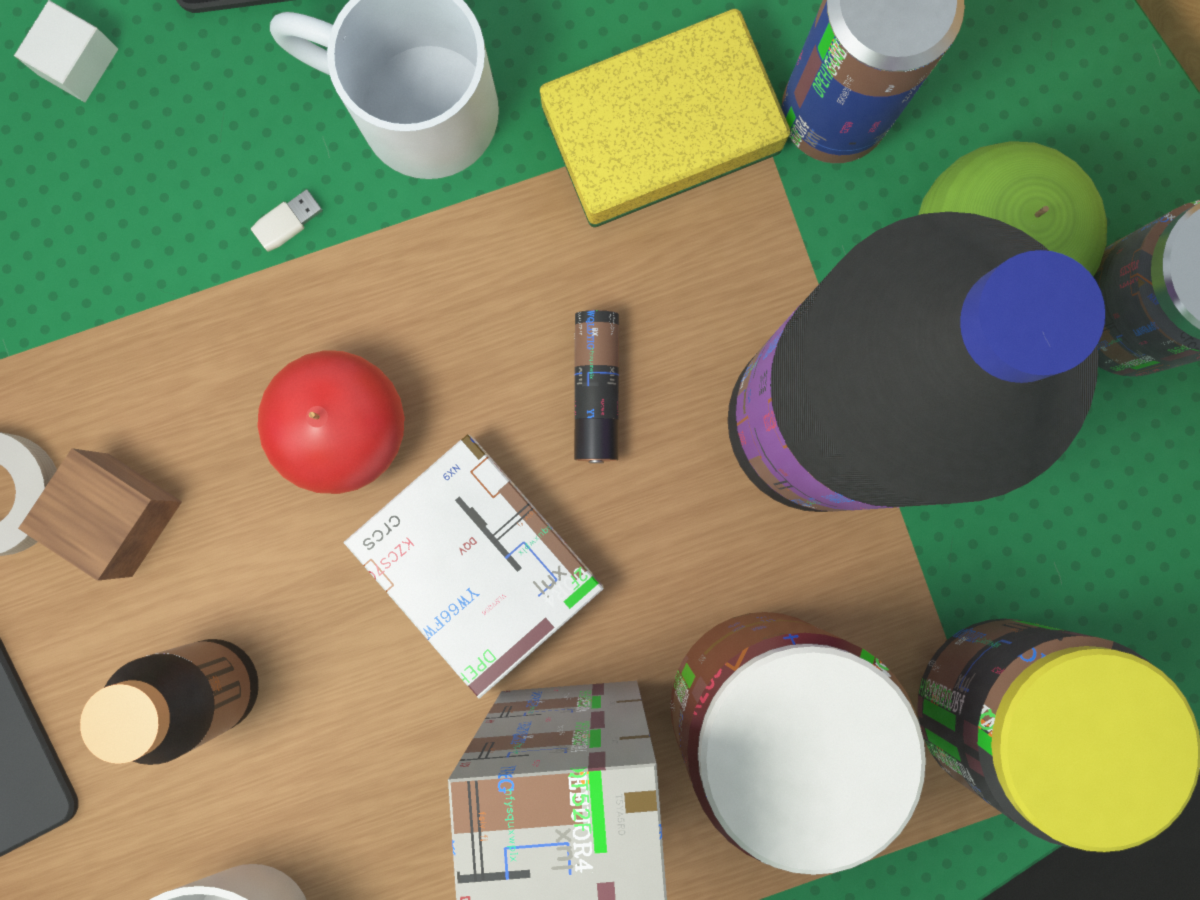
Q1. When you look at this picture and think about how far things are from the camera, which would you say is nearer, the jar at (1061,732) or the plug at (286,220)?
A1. The jar is nearer.

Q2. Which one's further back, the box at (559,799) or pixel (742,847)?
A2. Looks like pixel (742,847).

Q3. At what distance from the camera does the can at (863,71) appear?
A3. Approximately 499 millimeters.

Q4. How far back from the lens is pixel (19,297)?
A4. I'd say 618 millimeters.

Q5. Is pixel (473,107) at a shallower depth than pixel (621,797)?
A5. Nope

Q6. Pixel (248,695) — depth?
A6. Roughly 589 millimeters.

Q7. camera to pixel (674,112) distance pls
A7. 591 millimeters.

